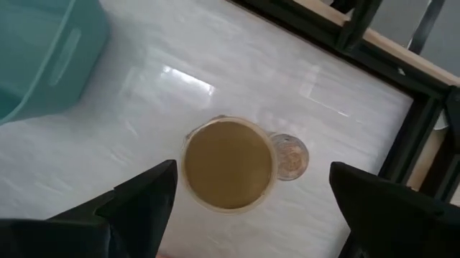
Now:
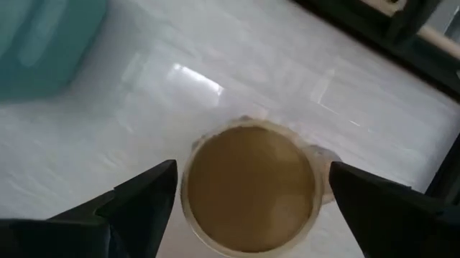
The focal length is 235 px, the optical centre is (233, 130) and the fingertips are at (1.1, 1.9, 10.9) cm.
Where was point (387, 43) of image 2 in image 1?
[339, 47]
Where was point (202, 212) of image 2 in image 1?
[196, 183]
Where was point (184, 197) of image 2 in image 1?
[183, 175]
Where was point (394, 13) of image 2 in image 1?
[344, 23]
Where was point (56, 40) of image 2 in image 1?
[73, 62]
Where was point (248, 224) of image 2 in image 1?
[229, 189]
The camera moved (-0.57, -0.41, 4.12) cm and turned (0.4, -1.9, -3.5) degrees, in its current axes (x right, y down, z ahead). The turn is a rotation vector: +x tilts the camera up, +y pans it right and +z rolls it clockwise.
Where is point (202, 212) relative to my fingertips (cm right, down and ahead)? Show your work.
Same point in image 1: (196, 183)
Lens distortion: small
Corrected for the turn = (196, 183) rotated by (-0.4, 1.9, 3.5) degrees = (201, 182)
Shift in y = 182 - 212 = -30 px
Pixels from centre = 182 - 130 = 52 px
Depth = (focal length * move down - pixels from centre * move ahead) / shift = (235 * (-0.41) - 52 * 4.12) / (-30) = (-96.35 - 214.24) / (-30) = -310.59 / (-30) = 10.4 cm
Right of the camera = (x - centre x) * depth / focal length = (202 - 233) * 10.4 / 235 = -1.4 cm
Down from the camera = (y - centre y) * depth / focal length = (212 - 130) * 10.4 / 235 = 3.6 cm
From the fingertips = (right, down, depth) - fingertips = (-1.4, 3.6, 10.4) - (1.1, 1.9, 10.9) = (-2.5, 1.7, -0.5) cm
Between the fingers? maybe
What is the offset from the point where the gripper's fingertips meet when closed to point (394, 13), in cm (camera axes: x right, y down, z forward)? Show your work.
Same point in image 1: (344, 23)
Lens distortion: small
Corrected for the turn = (344, 23) rotated by (-0.4, 1.9, 3.5) degrees = (360, 30)
Shift in x = 360 - 394 = -34 px
Pixels from centre = 360 - 233 = 127 px
Depth = (focal length * move right - pixels from centre * move ahead) / shift = (235 * (-0.57) - 127 * 4.12) / (-34) = (-133.95 - 523.24) / (-34) = -657.19 / (-34) = 19.3 cm
Right of the camera ~ 13.5 cm
Down from the camera ~ -9.8 cm
From the fingertips = (right, down, depth) - fingertips = (13.5, -9.8, 19.3) - (1.1, 1.9, 10.9) = (12.4, -11.7, 8.4) cm
Between the fingers? no
